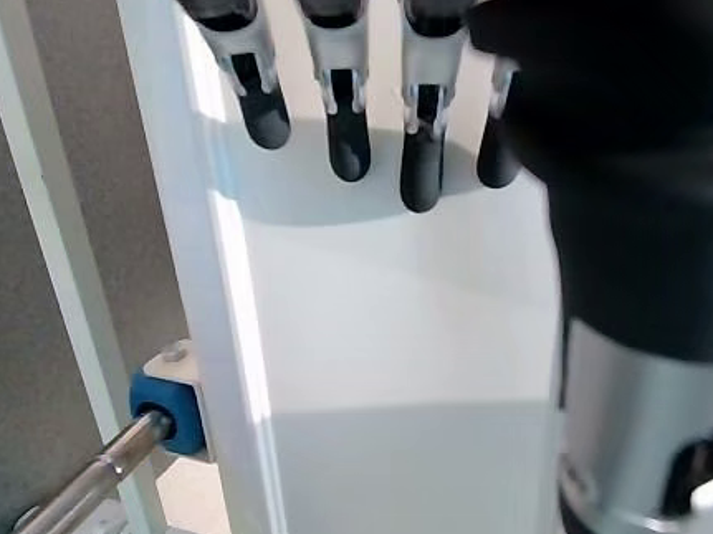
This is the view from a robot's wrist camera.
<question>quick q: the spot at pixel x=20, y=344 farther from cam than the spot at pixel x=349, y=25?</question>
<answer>yes</answer>
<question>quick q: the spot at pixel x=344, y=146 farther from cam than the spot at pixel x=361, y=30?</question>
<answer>yes</answer>
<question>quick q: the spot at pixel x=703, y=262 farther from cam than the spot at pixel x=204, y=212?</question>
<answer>no</answer>
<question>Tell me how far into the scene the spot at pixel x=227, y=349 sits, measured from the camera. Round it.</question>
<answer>23 cm</answer>
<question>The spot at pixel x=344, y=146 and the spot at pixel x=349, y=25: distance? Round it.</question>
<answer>4 cm</answer>
